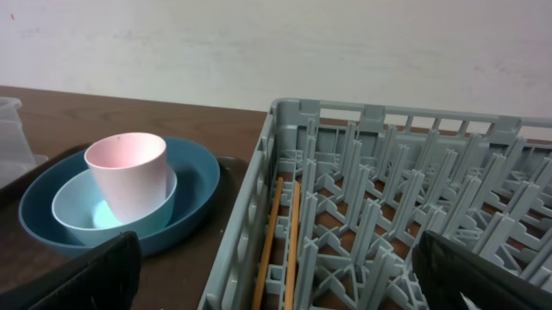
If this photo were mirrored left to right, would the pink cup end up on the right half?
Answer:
yes
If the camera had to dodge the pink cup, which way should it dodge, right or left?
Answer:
right
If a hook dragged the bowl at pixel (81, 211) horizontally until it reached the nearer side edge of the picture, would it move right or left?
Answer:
left
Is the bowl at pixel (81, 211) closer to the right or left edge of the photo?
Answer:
left
